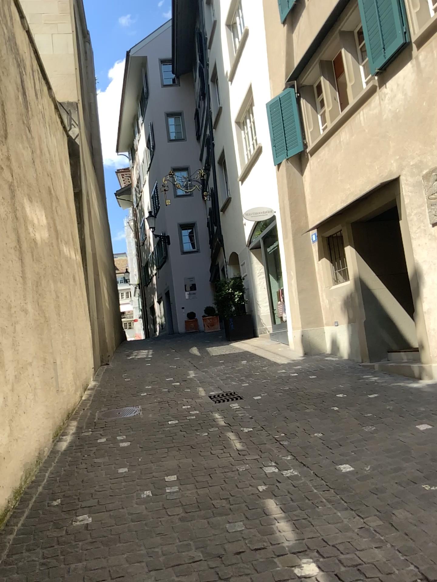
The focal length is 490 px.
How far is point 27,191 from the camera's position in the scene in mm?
4648

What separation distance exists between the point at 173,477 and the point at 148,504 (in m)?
0.44

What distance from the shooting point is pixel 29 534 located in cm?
288

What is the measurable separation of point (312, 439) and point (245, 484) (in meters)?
1.03

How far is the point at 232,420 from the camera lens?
16.4 feet

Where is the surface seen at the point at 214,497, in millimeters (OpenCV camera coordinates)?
(-36, 1379, 3207)

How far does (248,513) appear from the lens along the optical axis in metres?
2.96

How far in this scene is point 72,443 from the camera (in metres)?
4.52

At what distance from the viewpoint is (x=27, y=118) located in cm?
484

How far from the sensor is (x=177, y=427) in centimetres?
486

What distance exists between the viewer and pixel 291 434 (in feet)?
14.4

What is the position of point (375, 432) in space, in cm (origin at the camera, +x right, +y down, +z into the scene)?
(135, 123, 418)

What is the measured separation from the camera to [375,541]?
2584 millimetres

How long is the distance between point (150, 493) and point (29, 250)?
8.05 ft

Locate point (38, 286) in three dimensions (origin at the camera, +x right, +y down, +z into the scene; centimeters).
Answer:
(-175, -3, 470)

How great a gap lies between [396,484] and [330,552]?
917mm
